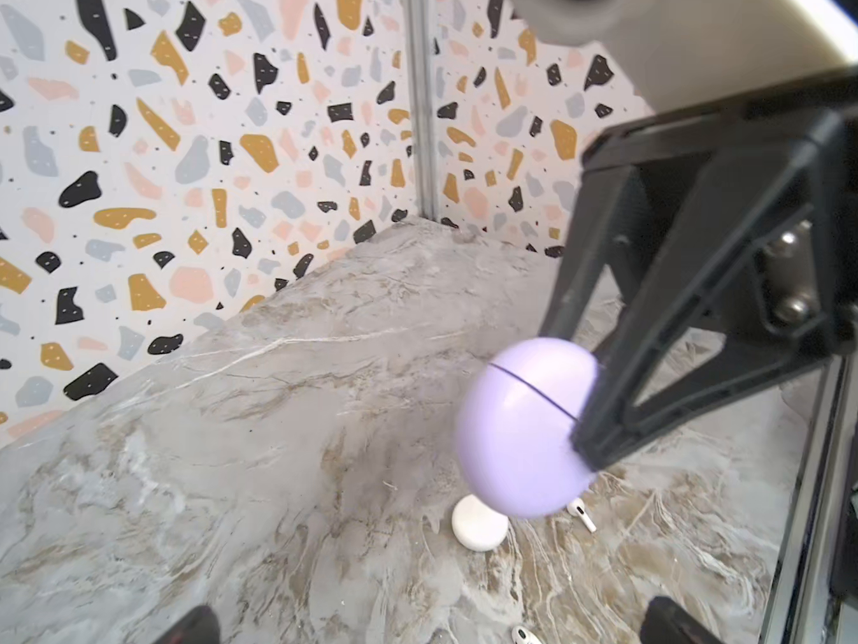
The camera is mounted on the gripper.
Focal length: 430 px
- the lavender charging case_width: 3.1 centimeters
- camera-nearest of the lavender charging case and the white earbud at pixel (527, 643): the lavender charging case
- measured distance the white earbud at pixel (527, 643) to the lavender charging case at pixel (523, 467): 26.3 centimeters
